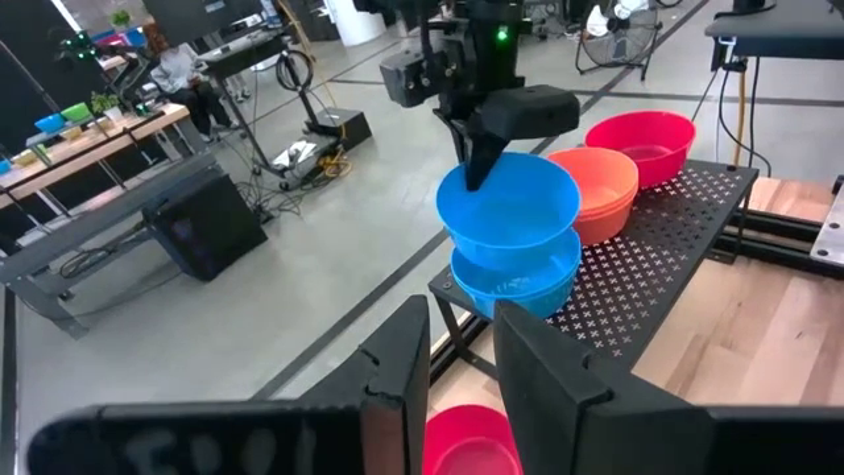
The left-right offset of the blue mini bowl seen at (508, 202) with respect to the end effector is seven centimetres to the right.
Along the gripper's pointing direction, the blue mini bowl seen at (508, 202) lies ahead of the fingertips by thirty-one centimetres.
